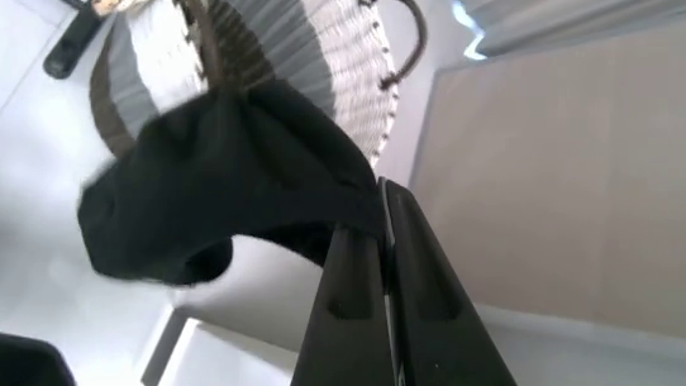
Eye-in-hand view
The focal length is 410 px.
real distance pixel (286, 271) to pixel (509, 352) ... 55.8 cm
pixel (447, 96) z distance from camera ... 137.0 cm
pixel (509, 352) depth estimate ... 93.3 cm
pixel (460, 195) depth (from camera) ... 117.3 cm
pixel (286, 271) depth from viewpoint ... 100.8 cm
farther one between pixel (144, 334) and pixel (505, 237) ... pixel (505, 237)
